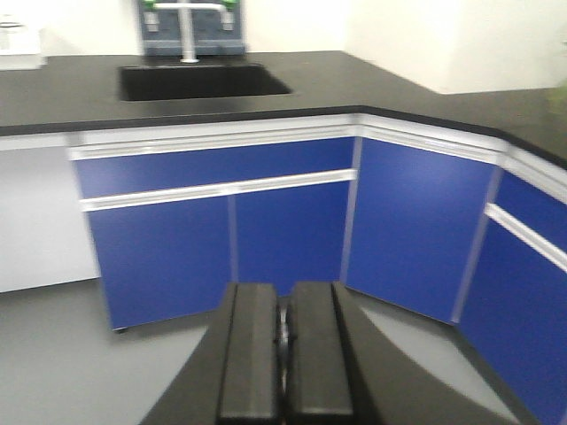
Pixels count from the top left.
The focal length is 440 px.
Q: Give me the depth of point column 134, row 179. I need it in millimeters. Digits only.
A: 1130
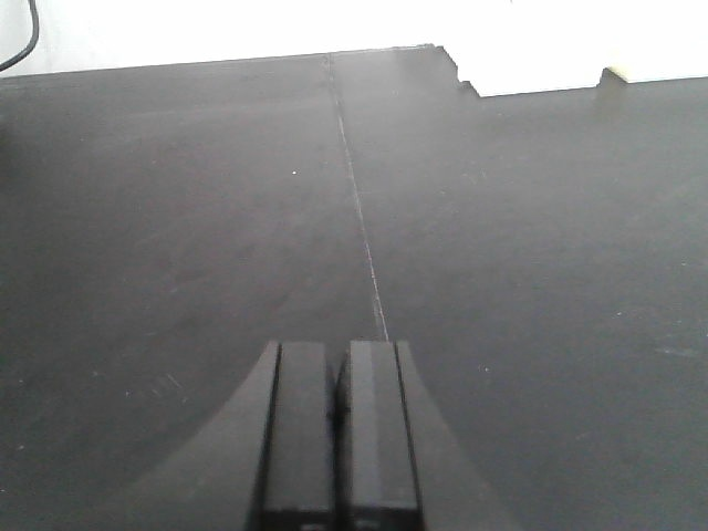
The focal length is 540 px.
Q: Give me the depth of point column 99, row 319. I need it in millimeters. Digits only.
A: 335
